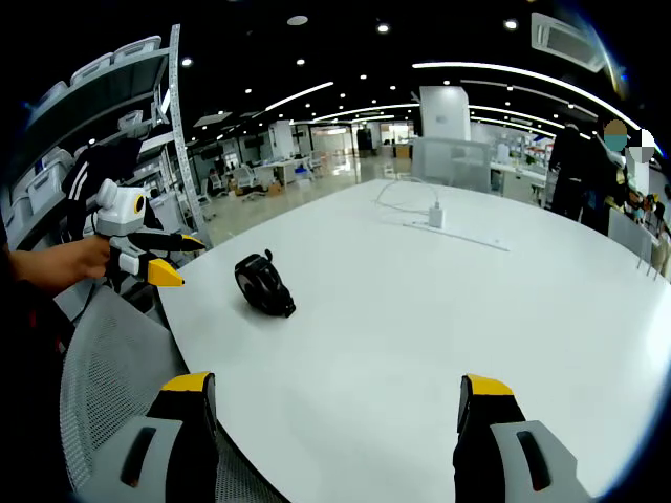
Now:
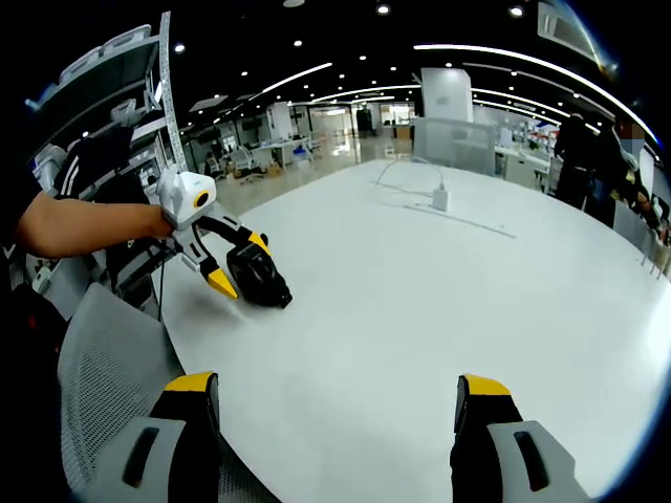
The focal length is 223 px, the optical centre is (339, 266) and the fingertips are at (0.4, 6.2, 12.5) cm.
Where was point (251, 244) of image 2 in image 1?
[258, 257]
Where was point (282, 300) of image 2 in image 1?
[286, 310]
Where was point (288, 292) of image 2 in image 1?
[292, 303]
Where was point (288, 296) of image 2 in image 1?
[292, 306]
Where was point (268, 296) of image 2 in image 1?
[274, 306]
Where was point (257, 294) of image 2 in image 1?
[263, 304]
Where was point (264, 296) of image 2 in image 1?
[270, 305]
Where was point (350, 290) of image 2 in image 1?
[350, 302]
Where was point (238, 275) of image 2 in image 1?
[246, 285]
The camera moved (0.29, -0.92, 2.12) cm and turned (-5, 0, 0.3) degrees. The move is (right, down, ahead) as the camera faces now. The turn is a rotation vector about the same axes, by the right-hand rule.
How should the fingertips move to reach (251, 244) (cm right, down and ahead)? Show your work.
Match in image 1: (258, 257)
Lens distortion: small
Corrected for the turn = (258, 257) rotated by (5, 0, -0.3) degrees = (257, 238)
Disparity in x = 257 - 251 = 6 px, too small to triangulate
Depth by eye ~ 29.8 cm
Right of the camera ~ -12.5 cm
Down from the camera ~ -3.0 cm
Offset = (right, down, depth) - fingertips = (-12.5, -3.0, 29.8) - (0.4, 6.2, 12.5) = (-12.9, -9.2, 17.3) cm
Would closing now pinch that exact spot? no
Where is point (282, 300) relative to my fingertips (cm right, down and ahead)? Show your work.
Match in image 1: (286, 310)
Lens distortion: too large to triangulate
Depth by eye ~ 30.2 cm
Right of the camera ~ -7.9 cm
Down from the camera ~ 4.8 cm
Offset = (right, down, depth) - fingertips = (-7.9, 4.8, 30.2) - (0.4, 6.2, 12.5) = (-8.3, -1.4, 17.7) cm
Would closing now pinch that exact spot? no
